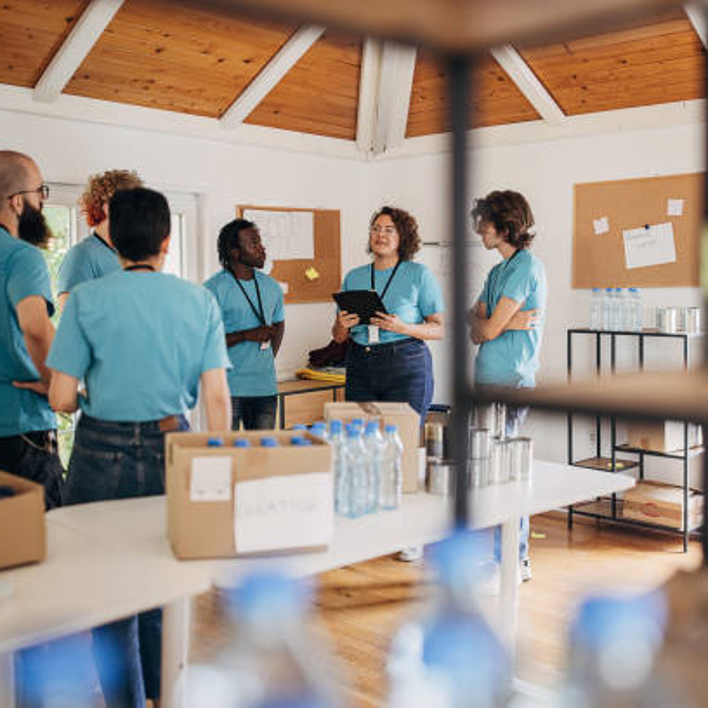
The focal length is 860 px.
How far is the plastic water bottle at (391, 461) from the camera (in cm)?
239.1
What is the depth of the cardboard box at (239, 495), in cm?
187.8
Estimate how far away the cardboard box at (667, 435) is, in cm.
467.6
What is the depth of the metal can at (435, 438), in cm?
272.5
